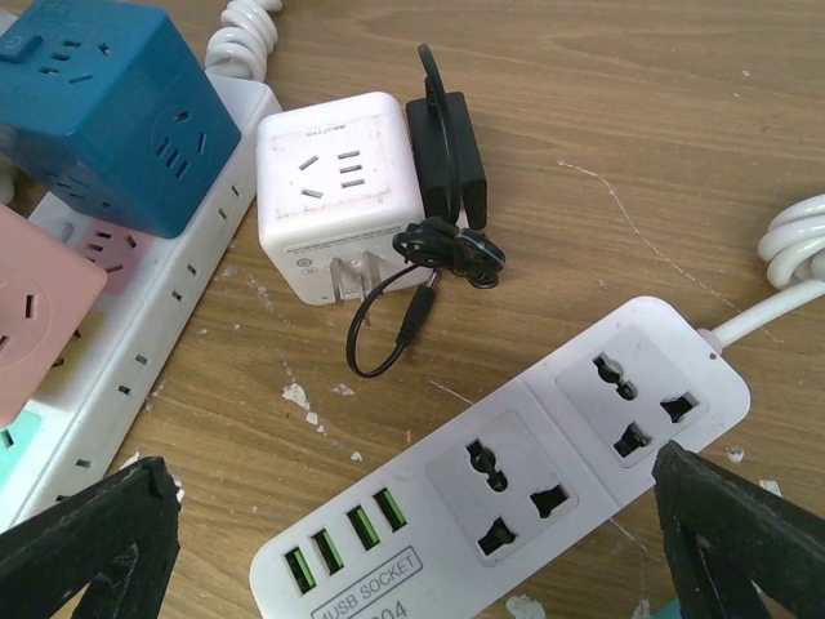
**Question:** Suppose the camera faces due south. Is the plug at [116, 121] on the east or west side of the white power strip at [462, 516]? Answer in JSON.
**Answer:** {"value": "east"}

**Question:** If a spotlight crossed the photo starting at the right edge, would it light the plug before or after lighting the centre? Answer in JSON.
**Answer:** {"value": "after"}

